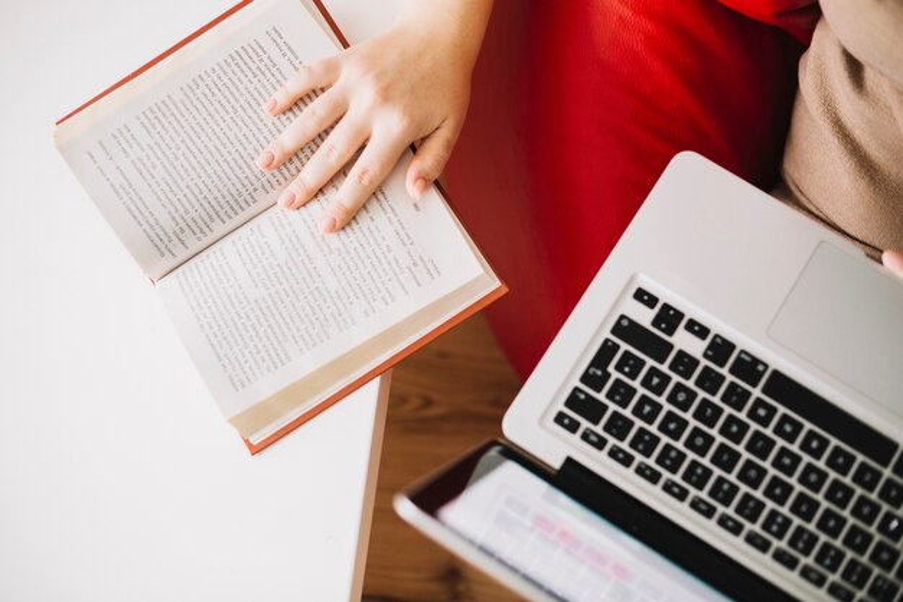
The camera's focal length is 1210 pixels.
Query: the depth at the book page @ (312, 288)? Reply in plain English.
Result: The camera is separated from the book page @ (312, 288) by 0.798 meters.
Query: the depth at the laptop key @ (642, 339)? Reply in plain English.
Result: The camera is separated from the laptop key @ (642, 339) by 0.765 meters.
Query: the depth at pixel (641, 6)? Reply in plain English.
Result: The camera is separated from pixel (641, 6) by 0.856 meters.
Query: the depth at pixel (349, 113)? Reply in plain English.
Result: The camera is separated from pixel (349, 113) by 0.822 meters.
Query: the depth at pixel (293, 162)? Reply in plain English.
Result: The camera is separated from pixel (293, 162) by 0.827 meters.
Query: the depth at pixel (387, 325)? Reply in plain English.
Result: The camera is separated from pixel (387, 325) by 0.791 meters.
